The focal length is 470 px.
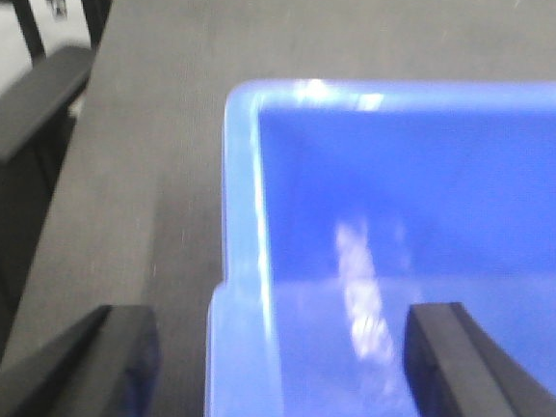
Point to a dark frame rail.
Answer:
(32, 101)

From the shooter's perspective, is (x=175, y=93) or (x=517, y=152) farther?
(x=175, y=93)

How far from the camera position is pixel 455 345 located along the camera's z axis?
0.09m

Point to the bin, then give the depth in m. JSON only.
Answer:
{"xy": [432, 199], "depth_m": 0.307}

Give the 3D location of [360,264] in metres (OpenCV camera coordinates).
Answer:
(0.063, 0.042, 0.363)

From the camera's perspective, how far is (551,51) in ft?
2.10

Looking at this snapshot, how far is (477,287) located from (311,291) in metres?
0.13

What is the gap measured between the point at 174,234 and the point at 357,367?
17.6cm

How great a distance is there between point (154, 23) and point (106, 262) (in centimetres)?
38.6

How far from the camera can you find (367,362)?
34.0 cm

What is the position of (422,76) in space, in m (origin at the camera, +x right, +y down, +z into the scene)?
(0.177, -0.161, 0.583)

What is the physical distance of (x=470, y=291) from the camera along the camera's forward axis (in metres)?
0.37

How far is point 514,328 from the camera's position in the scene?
1.116 feet

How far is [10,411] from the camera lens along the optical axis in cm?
7.3

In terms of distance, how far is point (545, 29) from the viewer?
0.69 meters

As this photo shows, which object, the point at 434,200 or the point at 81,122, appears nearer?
the point at 434,200

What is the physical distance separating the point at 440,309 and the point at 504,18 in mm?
734

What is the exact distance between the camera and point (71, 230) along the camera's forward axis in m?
0.40
